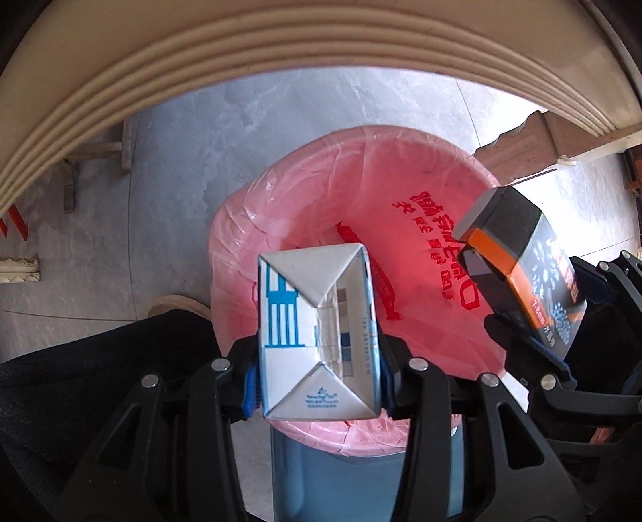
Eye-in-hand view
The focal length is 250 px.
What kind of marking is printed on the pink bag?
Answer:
It has red Chinese characters printed on it.
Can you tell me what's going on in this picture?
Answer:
Black robotic grippers are holding two small cartons above a bin lined with a pink plastic bag, on a grey tiled floor.
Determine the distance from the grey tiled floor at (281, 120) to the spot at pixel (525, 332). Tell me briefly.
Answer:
Somewhere around 47.5 cm.
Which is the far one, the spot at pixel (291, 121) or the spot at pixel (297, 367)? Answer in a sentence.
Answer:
The spot at pixel (291, 121) is further.
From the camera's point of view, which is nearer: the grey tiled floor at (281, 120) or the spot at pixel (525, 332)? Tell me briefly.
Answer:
the spot at pixel (525, 332)
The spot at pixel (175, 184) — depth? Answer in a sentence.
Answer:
The spot at pixel (175, 184) sits about 40.1 cm away.
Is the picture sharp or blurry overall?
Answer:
Mostly sharp
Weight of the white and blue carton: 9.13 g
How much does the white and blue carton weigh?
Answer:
The white and blue carton weighs 9.13 g.
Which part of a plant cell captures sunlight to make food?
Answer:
The chloroplast
